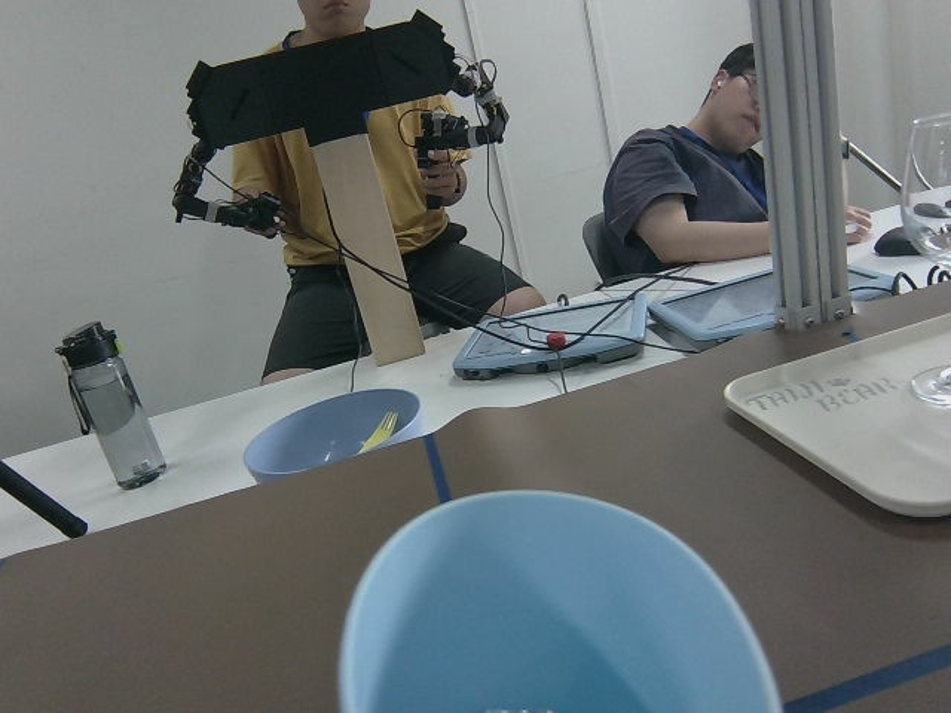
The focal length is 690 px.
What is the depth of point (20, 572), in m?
0.59
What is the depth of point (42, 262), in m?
2.23
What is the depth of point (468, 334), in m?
1.28
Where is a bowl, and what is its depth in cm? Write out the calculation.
Location: (321, 434)
Opposite edges: (244, 457), (420, 403)
Span in the image = √((420 − 244)² + (457 − 403)²) = 184 px
Actual span ≈ 19.6 cm
Depth = focal length × actual span / span in the image = 690 × 19.6 / 184 = 73.5 cm
